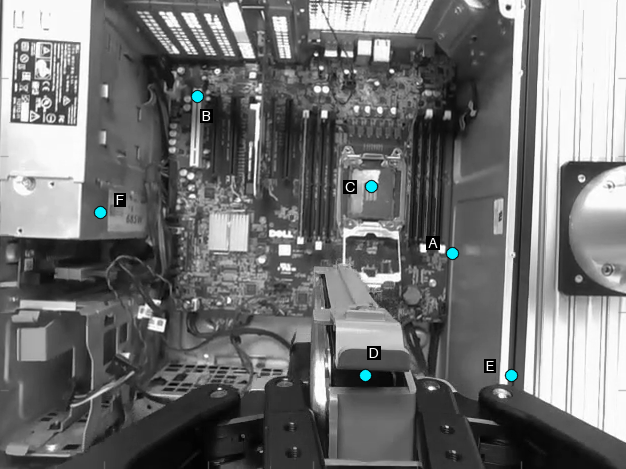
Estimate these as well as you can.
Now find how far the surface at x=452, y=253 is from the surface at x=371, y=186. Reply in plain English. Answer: The vector from the surface at x=371, y=186 to the surface at x=452, y=253 has a length of 11.8 cm.
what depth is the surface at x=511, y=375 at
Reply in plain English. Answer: The depth of the surface at x=511, y=375 is 29.7 cm.
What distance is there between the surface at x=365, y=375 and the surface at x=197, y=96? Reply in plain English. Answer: Taking depth into account, the surface at x=365, y=375 and the surface at x=197, y=96 are 40.7 cm apart.
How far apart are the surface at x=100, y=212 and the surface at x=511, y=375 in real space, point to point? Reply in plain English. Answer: The segment joining the surface at x=100, y=212 and the surface at x=511, y=375 has a length of 35.4 cm.
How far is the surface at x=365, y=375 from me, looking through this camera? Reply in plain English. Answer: The range from the camera to the surface at x=365, y=375 is 9.6 cm.
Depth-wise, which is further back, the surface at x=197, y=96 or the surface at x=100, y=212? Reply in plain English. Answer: Between the surface at x=197, y=96 and the surface at x=100, y=212, the one lying at greater depth is the surface at x=197, y=96.
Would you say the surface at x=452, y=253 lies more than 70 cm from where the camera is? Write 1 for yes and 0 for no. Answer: 0
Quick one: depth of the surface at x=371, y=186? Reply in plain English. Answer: The surface at x=371, y=186 lies at roughly 44.2 cm from the camera.
